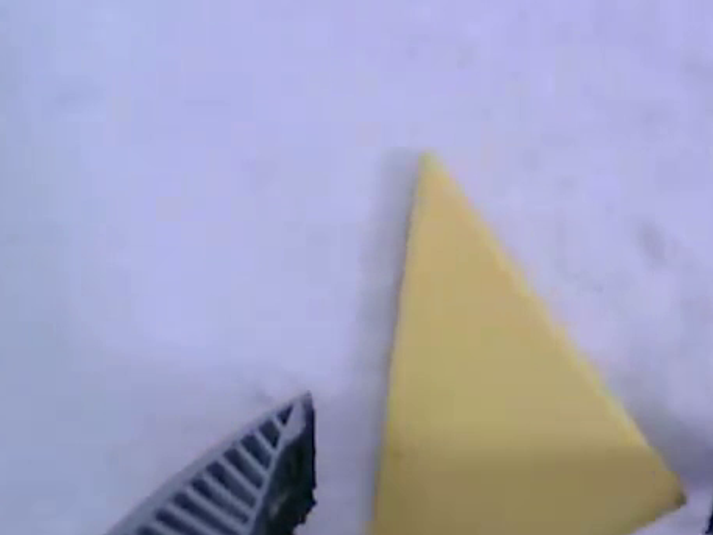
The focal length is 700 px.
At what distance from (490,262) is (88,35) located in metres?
0.070

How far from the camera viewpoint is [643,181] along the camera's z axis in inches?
4.04

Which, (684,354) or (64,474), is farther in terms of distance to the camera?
(64,474)

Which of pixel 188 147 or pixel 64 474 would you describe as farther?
pixel 64 474

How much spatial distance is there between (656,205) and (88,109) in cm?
8.7

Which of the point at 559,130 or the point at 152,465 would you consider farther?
the point at 152,465

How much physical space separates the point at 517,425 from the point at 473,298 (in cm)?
2.2

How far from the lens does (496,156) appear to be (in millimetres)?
105

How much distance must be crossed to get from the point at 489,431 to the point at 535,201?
1.48 inches

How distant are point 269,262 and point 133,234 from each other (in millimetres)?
23

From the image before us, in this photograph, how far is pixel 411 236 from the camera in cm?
10.8

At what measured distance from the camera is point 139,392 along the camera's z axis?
0.407ft

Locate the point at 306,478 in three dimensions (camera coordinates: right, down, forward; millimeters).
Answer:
(-8, 34, 112)

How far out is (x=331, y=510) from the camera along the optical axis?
0.125 metres

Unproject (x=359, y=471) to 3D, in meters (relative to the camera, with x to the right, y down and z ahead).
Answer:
(0.001, 0.036, 0.122)

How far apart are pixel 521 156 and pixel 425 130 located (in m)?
0.015

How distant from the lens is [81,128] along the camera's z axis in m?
0.113

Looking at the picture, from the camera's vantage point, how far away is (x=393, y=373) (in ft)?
0.375

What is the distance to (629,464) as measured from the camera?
11.1 cm

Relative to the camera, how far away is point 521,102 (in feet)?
0.335

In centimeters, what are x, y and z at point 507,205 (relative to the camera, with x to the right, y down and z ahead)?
(2.3, -0.9, 10.6)
